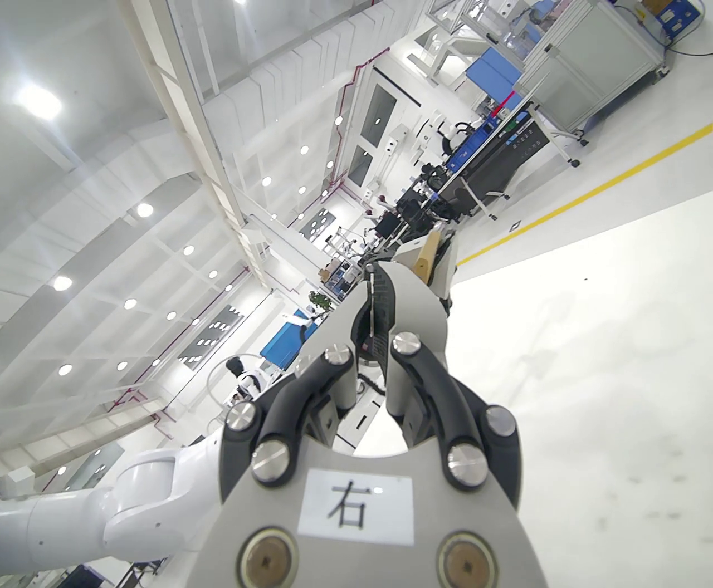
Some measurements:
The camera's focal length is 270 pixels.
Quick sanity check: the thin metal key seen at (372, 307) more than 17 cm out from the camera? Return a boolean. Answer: false
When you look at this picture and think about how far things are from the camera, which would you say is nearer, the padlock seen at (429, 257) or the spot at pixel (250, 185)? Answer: padlock seen at (429, 257)
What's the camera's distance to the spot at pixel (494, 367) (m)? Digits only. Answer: 0.396
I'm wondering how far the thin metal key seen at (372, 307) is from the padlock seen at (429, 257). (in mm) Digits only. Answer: 73
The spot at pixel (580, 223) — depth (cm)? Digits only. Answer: 160.4
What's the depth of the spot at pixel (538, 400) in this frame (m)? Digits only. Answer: 0.294
